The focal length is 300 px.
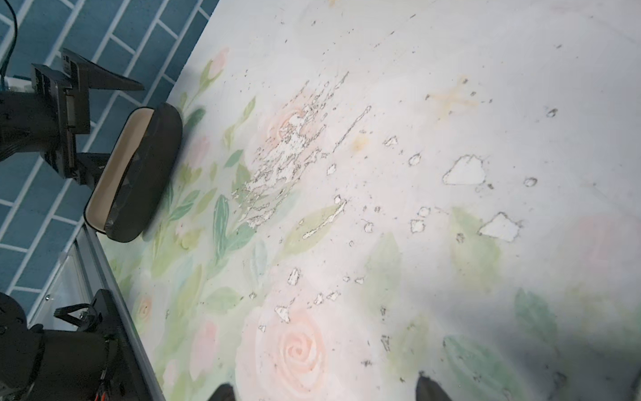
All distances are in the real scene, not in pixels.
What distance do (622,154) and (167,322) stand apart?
33.7 centimetres

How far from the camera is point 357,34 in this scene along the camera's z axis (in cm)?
26.4

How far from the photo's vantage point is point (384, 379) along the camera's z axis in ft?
0.502

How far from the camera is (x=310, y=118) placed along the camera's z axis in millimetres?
262

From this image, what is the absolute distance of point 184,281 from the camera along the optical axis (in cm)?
28.7

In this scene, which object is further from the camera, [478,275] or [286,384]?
[286,384]

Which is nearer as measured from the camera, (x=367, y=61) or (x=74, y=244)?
(x=367, y=61)

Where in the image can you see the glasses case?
(133, 170)

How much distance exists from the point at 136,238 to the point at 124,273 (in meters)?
0.041

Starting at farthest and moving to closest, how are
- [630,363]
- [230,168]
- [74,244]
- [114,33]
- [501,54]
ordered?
1. [74,244]
2. [114,33]
3. [230,168]
4. [501,54]
5. [630,363]

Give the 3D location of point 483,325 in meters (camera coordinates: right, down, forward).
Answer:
(0.076, 0.054, 0.137)

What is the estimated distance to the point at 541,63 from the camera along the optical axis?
0.545 ft

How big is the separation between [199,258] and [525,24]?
0.969ft

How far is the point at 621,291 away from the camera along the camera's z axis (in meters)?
0.116

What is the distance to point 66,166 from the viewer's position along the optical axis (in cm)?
36.4

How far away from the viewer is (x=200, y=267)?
279 mm

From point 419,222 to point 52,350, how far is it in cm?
32.4

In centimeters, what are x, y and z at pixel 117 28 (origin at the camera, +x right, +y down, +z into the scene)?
(-30.8, -24.2, 47.4)
